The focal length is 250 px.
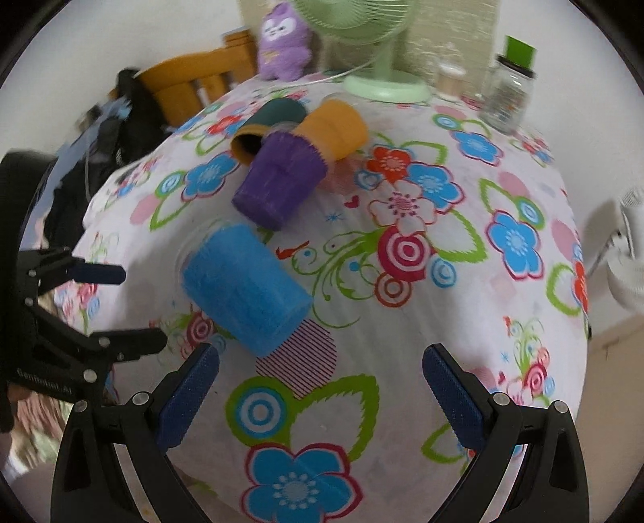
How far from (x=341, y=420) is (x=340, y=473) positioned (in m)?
0.042

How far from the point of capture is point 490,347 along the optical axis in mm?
157

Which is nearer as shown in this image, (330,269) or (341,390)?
(341,390)

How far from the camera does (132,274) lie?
0.226 m

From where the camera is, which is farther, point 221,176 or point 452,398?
point 221,176

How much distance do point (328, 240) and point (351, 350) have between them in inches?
3.81

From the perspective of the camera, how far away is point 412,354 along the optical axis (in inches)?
6.50

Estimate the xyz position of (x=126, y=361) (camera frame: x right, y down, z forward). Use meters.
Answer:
(-0.109, 0.049, 0.103)

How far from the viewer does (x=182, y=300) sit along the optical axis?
0.204 m

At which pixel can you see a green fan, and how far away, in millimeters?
[384,66], 325 millimeters

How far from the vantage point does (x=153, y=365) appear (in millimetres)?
177

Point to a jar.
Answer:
[509,89]

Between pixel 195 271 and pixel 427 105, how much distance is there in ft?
1.455

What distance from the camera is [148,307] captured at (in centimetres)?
20.5

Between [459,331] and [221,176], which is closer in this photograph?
[459,331]

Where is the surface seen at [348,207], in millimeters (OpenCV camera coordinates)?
(28, -65, 231)

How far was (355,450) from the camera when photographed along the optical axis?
13.8cm

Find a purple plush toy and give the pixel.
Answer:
(284,40)

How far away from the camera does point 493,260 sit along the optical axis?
190 mm

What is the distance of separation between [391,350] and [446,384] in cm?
8.6
